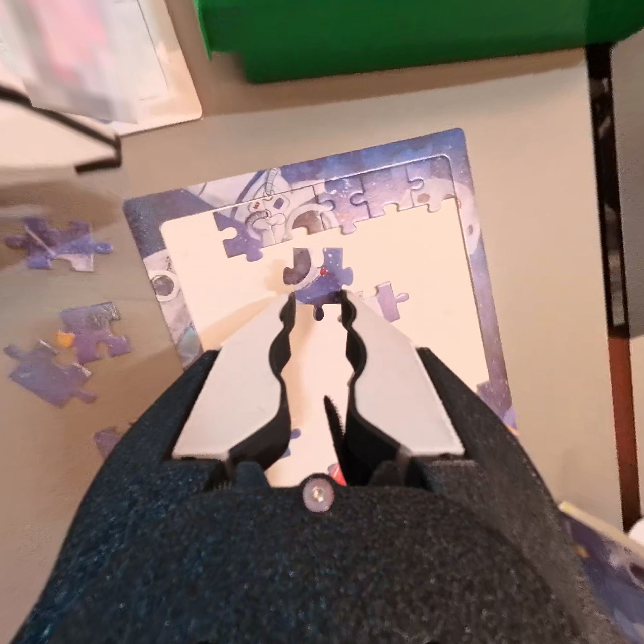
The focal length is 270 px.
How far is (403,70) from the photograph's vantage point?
170 millimetres

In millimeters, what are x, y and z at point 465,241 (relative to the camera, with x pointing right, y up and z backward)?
(100, 56, -189)

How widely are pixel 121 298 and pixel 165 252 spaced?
3.7cm

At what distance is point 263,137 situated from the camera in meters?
0.160

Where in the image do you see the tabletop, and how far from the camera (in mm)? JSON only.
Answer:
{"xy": [348, 115], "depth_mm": 167}

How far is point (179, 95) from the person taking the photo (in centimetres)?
15.0

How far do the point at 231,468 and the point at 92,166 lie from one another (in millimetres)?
113

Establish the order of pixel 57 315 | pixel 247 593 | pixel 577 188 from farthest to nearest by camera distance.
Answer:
pixel 577 188, pixel 57 315, pixel 247 593

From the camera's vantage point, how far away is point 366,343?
97mm

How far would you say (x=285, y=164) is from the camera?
0.539 feet

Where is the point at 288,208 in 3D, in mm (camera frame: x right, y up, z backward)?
(-21, 70, -167)

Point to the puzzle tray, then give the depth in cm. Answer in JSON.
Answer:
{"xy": [474, 261], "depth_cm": 19.2}

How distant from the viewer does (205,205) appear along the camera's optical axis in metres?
0.159

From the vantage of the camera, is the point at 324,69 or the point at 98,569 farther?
the point at 324,69

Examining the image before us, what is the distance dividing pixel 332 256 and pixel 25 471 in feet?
0.713

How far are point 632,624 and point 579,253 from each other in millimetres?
264

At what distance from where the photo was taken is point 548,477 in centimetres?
22.2

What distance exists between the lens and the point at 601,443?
0.228m

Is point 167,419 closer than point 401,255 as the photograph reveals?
Yes
